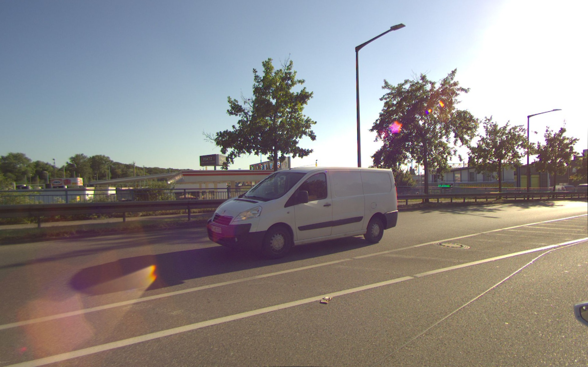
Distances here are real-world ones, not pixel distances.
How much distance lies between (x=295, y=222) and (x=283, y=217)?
280mm

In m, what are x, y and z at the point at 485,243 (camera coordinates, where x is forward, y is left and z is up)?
(7.78, -4.88, -1.44)

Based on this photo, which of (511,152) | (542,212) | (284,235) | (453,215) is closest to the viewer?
(284,235)

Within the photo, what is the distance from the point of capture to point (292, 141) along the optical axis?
48.3 ft

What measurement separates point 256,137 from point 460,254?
865 centimetres

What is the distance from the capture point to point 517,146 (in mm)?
27659

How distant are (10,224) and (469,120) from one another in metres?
22.5

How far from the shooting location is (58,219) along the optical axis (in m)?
11.0

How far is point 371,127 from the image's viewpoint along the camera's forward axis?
23.4m

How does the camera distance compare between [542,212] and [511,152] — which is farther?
[511,152]

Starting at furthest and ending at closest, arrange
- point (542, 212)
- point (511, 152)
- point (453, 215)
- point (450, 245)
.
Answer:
point (511, 152), point (542, 212), point (453, 215), point (450, 245)

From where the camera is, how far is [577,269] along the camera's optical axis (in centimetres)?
556

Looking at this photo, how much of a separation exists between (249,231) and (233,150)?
5.97m

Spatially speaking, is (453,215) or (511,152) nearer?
(453,215)

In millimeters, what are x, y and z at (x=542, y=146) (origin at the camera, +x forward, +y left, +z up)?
(36003, -29354, 4565)

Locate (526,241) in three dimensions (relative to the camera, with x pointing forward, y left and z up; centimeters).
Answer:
(852, -651, -151)

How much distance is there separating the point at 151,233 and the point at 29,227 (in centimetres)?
370

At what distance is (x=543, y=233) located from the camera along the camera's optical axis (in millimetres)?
9756

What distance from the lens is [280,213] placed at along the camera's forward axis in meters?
6.61

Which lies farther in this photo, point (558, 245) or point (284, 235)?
point (558, 245)

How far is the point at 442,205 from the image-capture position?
1994cm

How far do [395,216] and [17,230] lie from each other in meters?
10.3

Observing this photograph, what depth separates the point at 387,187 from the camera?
27.3 feet
